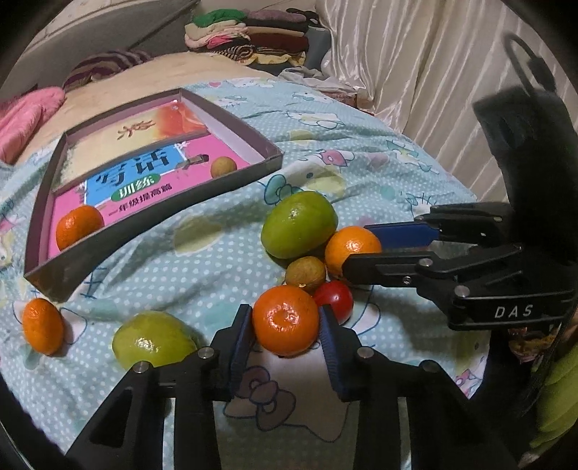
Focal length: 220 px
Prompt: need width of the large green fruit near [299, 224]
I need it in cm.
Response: The large green fruit near [299, 224]: about 5.2 cm.

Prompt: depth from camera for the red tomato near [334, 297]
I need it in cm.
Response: Around 12.6 cm.

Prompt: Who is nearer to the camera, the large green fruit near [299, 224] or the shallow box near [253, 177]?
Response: The large green fruit is in front.

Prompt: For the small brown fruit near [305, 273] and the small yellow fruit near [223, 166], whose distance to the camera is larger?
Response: It's the small yellow fruit.

